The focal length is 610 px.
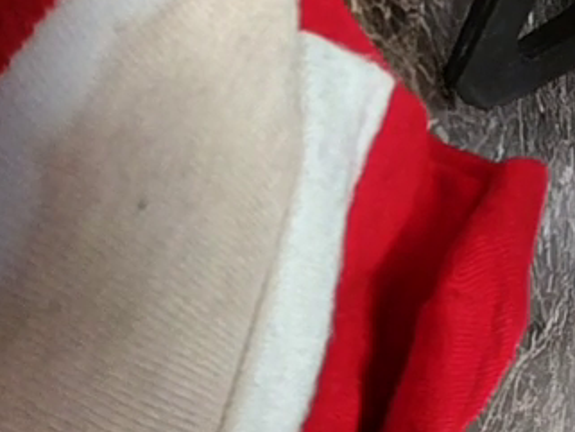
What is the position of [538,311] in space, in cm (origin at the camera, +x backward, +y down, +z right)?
(-19.1, 3.2, 8.3)

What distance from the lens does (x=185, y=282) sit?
66 millimetres

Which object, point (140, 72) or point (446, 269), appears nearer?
point (140, 72)

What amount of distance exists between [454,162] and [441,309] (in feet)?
0.086

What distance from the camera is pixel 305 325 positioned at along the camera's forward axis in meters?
0.075

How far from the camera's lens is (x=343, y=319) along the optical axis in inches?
3.21

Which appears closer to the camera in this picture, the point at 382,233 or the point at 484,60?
the point at 382,233

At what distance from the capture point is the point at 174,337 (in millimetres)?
65

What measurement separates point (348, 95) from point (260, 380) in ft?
0.121

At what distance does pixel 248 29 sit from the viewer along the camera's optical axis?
2.59 inches

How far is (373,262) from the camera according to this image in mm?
86

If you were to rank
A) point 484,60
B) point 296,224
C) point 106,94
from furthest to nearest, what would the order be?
point 484,60 > point 296,224 > point 106,94

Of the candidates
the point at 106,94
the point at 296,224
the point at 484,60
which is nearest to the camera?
the point at 106,94

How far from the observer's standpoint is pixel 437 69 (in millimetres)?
123

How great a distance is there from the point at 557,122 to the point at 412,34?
0.356ft

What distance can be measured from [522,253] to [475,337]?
1.7cm

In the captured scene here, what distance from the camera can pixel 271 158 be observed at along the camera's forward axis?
0.071 metres

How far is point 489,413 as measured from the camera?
6.33 inches

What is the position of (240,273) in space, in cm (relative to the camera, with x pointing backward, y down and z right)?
(-7.0, 0.6, -0.5)

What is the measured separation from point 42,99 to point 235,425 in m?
0.041

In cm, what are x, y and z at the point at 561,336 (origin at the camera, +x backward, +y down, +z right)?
(-21.9, 4.8, 10.6)

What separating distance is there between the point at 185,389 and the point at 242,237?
1.8cm
